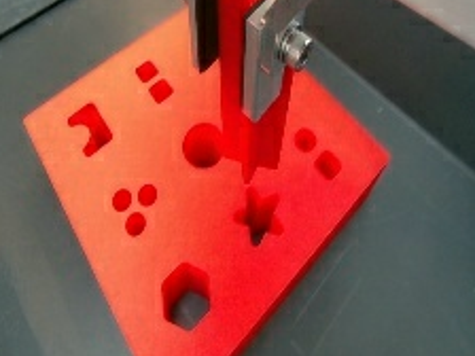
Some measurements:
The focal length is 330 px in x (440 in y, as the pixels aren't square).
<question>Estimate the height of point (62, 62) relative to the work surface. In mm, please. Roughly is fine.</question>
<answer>0 millimeters</answer>
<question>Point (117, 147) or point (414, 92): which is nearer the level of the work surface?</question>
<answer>point (414, 92)</answer>
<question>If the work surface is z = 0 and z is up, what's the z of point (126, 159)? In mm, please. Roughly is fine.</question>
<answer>50 millimeters</answer>
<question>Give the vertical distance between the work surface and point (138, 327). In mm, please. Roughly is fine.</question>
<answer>50 millimeters</answer>
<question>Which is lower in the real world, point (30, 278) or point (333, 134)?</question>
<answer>point (30, 278)</answer>
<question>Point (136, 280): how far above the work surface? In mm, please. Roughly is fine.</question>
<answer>50 millimeters</answer>
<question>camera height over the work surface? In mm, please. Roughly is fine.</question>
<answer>283 millimeters</answer>
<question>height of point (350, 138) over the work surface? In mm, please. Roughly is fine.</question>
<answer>49 millimeters</answer>
